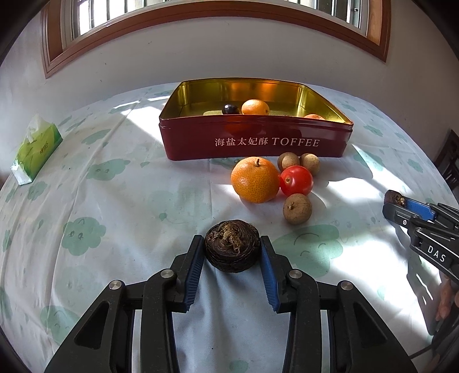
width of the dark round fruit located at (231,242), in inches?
1.4 in
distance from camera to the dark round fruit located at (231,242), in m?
0.104 m
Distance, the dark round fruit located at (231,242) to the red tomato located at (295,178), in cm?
7.9 cm
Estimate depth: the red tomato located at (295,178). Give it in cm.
14.1 cm
